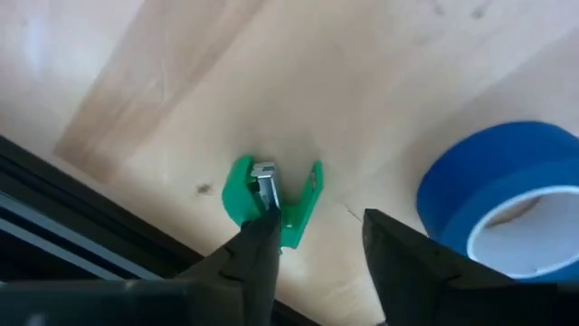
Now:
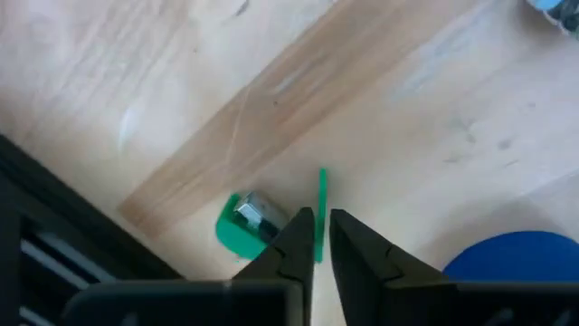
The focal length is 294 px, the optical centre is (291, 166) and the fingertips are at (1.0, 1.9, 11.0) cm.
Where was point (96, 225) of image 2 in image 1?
[40, 177]
